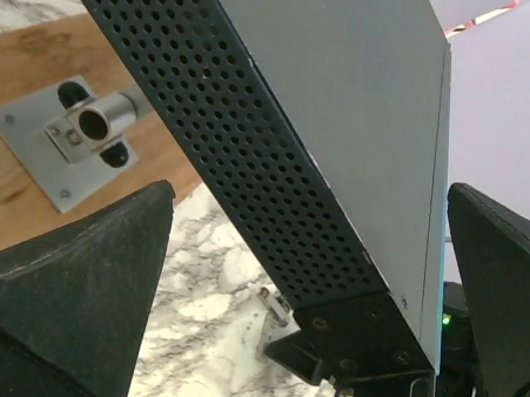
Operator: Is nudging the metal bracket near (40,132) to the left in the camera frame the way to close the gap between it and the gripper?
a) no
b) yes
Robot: a
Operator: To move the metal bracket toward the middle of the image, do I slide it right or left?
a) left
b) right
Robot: b
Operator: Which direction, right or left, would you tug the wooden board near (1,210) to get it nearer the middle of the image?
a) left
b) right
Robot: b
